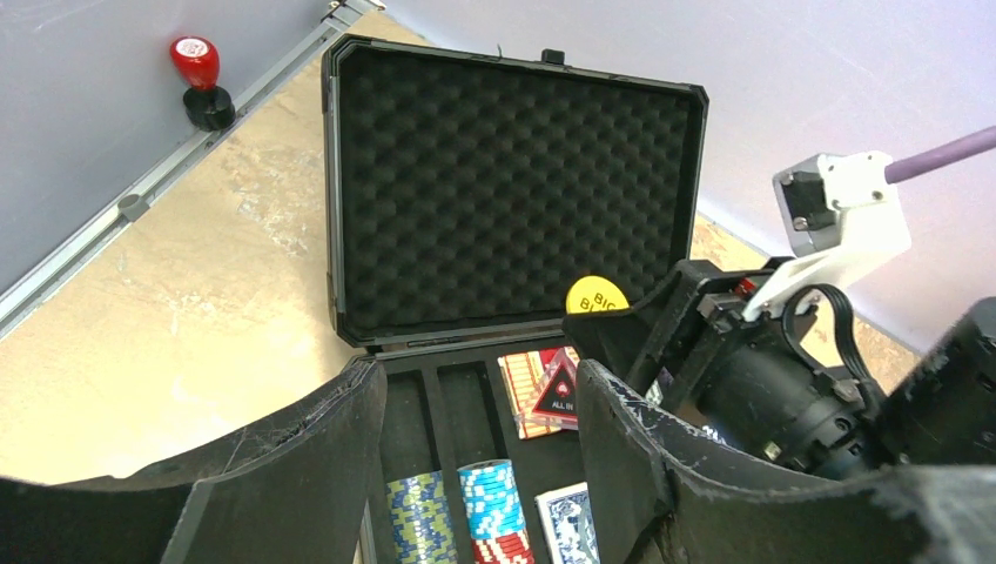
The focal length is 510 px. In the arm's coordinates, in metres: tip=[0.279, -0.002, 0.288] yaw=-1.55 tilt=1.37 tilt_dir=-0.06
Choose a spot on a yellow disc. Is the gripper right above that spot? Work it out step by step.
Yellow disc: at (596, 294)
Spot straight below the gripper: (351, 494)
Error right in the picture ≈ 0.130 m
Error up in the picture ≈ 0.119 m
Picture right, in the arm's axes = (cos(yaw), sin(yaw)) = (cos(-1.55), sin(-1.55)) = (0.021, -1.000)
Picture up, in the arm's axes = (-sin(yaw), cos(yaw)) = (1.000, 0.021)
Move = error right × picture right + error up × picture up = 0.130 × (0.021, -1.000) + 0.119 × (1.000, 0.021) = (0.122, -0.128) m
Target = tip + move = (0.279, -0.002) + (0.122, -0.128) = (0.401, -0.130) m
Distance to move = √(0.122² + (-0.128)²) = 0.177 m
Lined up (within 0.02 m)? 0.177 ≥ 0.02, so no
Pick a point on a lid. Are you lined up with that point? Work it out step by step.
Lid: at (513, 165)
Spot straight below the gripper: (351, 494)
Error right in the picture ≈ 0.077 m
Error up in the picture ≈ 0.239 m
Picture right, in the arm's axes = (cos(yaw), sin(yaw)) = (cos(-1.55), sin(-1.55)) = (0.021, -1.000)
Picture up, in the arm's axes = (-sin(yaw), cos(yaw)) = (1.000, 0.021)
Move = error right × picture right + error up × picture up = 0.077 × (0.021, -1.000) + 0.239 × (1.000, 0.021) = (0.241, -0.072) m
Target = tip + move = (0.279, -0.002) + (0.241, -0.072) = (0.520, -0.074) m
Distance to move = √(0.241² + (-0.072)²) = 0.252 m
Lined up (within 0.02 m)? 0.252 ≥ 0.02, so no
